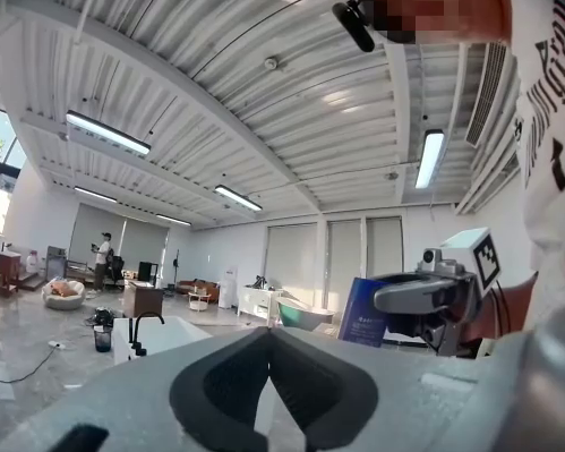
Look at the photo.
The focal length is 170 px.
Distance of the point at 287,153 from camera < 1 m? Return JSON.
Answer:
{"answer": false}
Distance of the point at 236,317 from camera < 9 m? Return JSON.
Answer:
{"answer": true}
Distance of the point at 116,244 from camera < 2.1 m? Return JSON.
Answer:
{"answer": false}
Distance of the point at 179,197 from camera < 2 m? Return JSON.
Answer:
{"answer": false}
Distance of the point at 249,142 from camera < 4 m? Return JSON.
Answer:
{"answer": true}
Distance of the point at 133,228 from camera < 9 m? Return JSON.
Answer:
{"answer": true}
